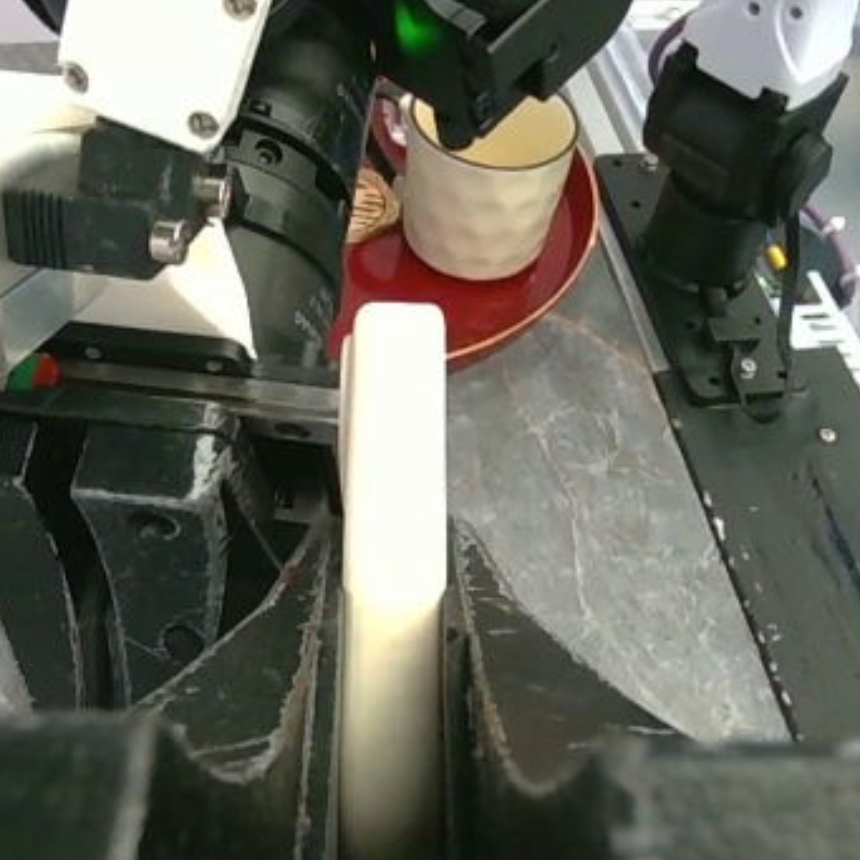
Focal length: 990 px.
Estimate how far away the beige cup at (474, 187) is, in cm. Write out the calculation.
Physical span ≈ 8.5 cm
Edge pixels: (404, 187), (563, 187)
Apparent span = 563 - 404 = 159 px
Depth = focal length × physical span / apparent span = 990 × 8.5 / 159 = 52.9 cm
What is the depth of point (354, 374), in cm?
12.5
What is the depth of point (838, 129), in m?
0.687
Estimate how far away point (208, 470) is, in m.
0.149
